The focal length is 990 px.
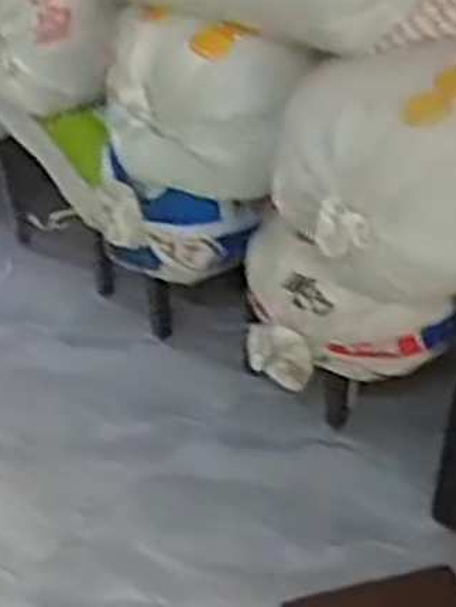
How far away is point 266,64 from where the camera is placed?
1.465 metres

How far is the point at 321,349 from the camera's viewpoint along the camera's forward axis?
1.593 m

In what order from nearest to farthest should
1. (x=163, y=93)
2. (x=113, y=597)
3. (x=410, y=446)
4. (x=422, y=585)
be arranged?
(x=422, y=585), (x=163, y=93), (x=113, y=597), (x=410, y=446)

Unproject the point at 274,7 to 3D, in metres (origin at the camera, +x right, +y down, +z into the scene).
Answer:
(0.063, -0.406, 1.404)

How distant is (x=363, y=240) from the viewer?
1.352 meters

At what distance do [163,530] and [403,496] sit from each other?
1.462 ft

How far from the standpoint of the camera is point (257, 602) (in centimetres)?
168.0

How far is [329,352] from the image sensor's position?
159.3 cm

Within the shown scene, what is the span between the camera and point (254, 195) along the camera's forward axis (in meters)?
1.639

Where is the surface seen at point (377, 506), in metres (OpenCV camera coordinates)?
(0.274, 0.372, 1.808)

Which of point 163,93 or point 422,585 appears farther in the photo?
point 163,93

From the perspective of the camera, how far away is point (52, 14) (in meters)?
1.753

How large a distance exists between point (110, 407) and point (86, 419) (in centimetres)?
5.9

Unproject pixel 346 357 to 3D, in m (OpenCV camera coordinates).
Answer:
(0.190, 0.088, 1.597)

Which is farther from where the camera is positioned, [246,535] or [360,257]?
[246,535]

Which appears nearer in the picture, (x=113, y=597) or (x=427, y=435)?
(x=113, y=597)

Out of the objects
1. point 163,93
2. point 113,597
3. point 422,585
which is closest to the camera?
point 422,585

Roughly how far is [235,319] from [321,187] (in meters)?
0.822

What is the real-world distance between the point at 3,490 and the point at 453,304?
96.5cm

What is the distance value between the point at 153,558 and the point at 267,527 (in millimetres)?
212

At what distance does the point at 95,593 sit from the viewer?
67.10 inches

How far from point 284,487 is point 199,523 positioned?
180 millimetres

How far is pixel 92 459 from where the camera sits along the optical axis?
1.975 meters
